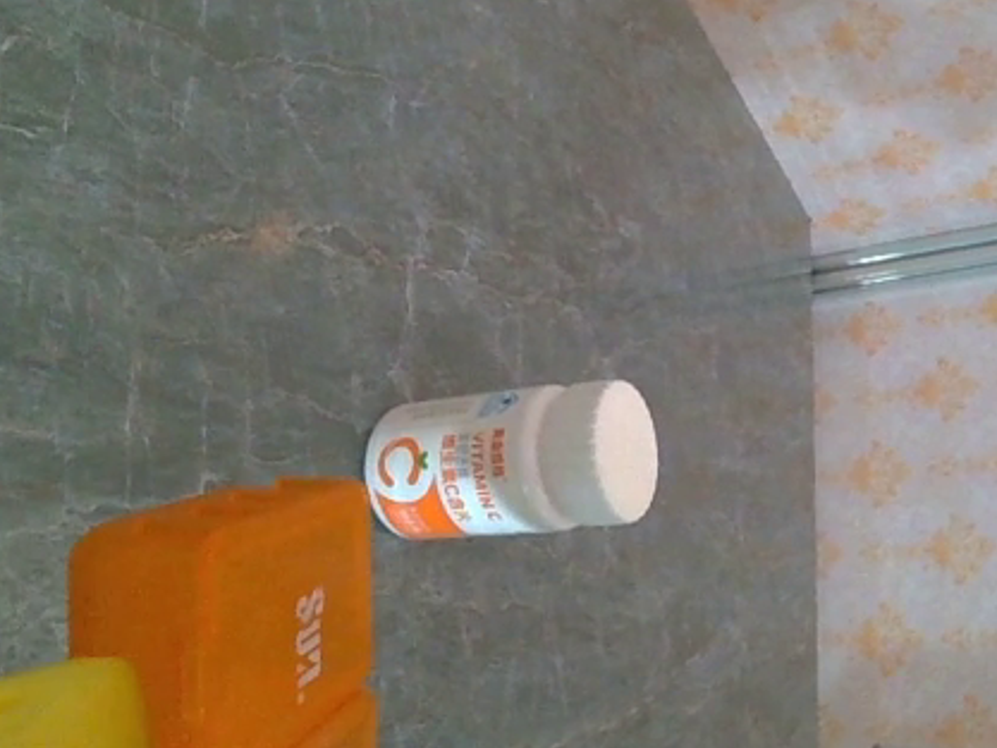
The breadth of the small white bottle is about 4.1 cm.
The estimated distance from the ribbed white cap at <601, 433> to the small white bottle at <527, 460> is 2.2 cm.
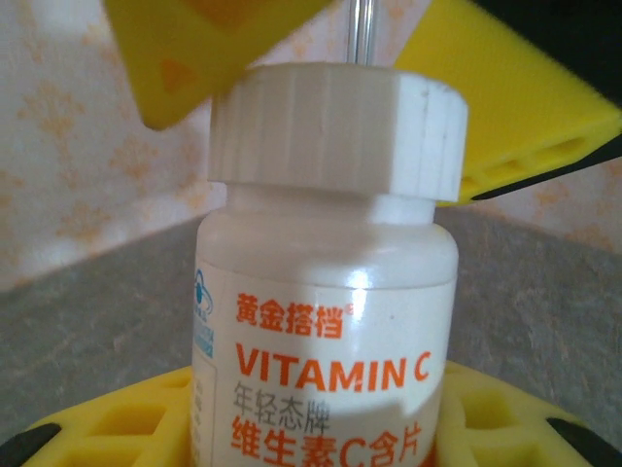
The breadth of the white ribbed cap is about 1.5 cm.
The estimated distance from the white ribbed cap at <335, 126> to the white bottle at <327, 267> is 1.7 cm.
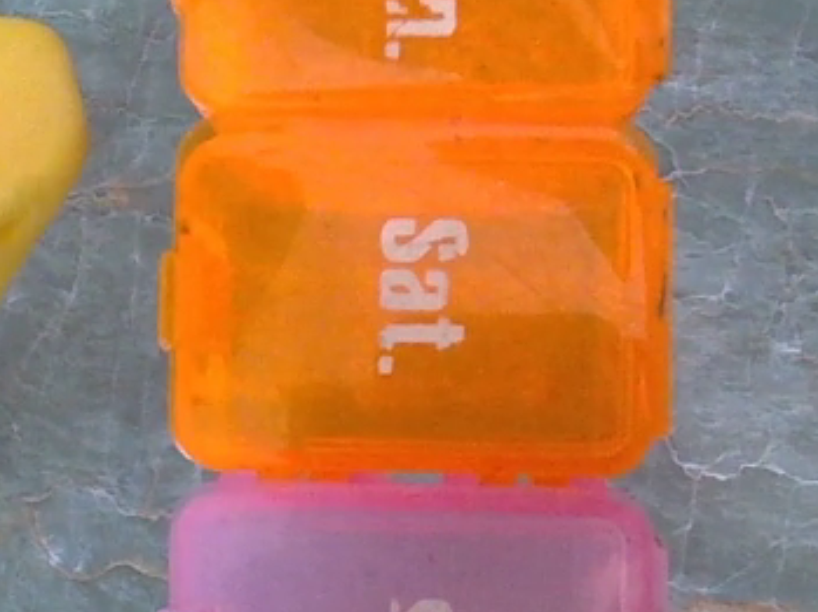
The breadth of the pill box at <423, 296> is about 2.7 cm.
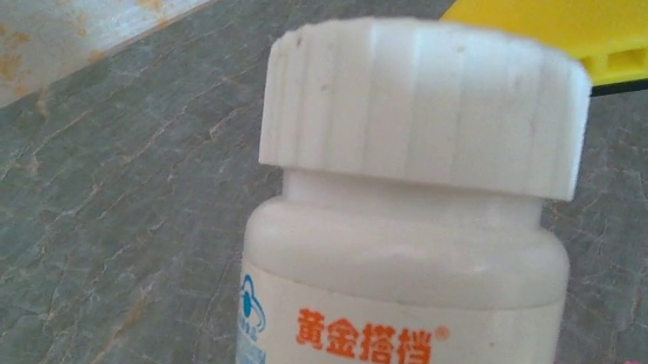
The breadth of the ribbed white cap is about 1.7 cm.
